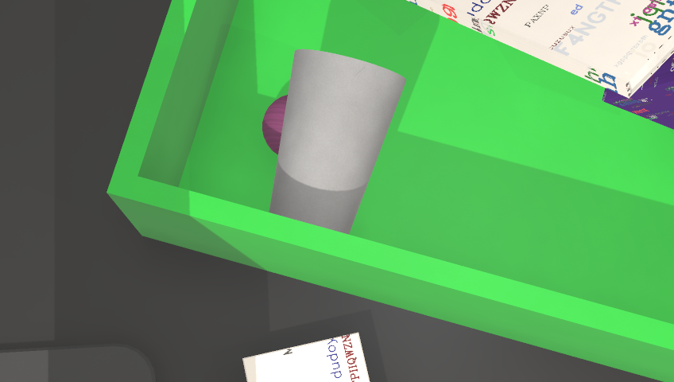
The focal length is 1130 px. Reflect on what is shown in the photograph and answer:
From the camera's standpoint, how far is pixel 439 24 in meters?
0.775

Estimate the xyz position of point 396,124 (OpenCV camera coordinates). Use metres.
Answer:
(0.040, -0.045, 0.758)

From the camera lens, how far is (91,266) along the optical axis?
73.7 centimetres

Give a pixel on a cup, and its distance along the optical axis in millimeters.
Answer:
(331, 137), 658 millimeters

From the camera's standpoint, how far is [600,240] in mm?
739

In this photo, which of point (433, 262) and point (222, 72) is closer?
point (433, 262)

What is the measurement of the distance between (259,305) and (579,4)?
276 mm

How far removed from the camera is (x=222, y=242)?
67.8cm

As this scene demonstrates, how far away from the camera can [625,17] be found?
61.4 cm

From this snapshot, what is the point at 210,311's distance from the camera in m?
0.730

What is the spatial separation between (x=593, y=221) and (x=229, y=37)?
0.901 ft

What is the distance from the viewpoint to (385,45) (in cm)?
77.1

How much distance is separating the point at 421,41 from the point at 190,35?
0.181 metres

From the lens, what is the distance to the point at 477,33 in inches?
30.44

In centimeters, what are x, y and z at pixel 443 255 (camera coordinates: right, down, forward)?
(7.0, 4.2, 73.6)

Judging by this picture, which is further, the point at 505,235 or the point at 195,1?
the point at 505,235

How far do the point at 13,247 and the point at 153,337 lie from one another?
0.365ft

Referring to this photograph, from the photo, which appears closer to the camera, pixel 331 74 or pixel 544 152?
pixel 331 74
